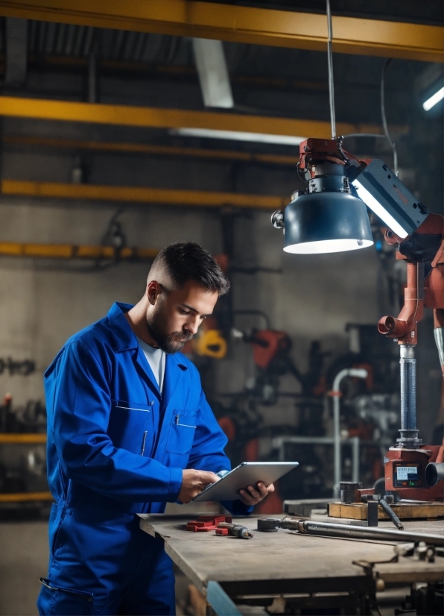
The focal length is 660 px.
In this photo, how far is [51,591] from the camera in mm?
1786

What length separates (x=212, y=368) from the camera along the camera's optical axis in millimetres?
4551

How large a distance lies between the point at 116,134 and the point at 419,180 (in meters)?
2.10

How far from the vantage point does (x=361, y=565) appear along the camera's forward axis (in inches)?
46.1

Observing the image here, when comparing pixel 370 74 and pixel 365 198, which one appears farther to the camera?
pixel 370 74

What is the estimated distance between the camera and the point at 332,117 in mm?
1890

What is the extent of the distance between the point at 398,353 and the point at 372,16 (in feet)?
8.17

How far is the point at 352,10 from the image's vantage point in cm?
376

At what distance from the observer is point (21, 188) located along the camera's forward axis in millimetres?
4227

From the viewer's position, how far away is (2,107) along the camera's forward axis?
3.58 metres

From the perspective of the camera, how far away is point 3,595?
13.1ft

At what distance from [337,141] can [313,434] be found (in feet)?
10.3

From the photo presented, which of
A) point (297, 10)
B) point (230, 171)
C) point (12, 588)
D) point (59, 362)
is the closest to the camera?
point (59, 362)

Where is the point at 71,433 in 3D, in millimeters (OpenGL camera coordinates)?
(-386, -321, -1688)

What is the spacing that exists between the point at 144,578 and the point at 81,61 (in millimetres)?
3487

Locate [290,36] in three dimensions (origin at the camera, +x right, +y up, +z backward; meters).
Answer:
(0.27, 1.06, -2.58)

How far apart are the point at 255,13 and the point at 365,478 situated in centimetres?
317

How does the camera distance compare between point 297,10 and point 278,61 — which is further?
point 278,61

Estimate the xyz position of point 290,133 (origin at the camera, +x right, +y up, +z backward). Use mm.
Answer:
(401, 1011, -3830)

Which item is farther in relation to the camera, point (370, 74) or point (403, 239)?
point (370, 74)

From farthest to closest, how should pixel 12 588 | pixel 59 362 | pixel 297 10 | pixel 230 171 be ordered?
pixel 230 171 → pixel 12 588 → pixel 297 10 → pixel 59 362

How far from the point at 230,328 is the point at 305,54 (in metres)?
1.92

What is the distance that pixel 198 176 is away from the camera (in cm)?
468
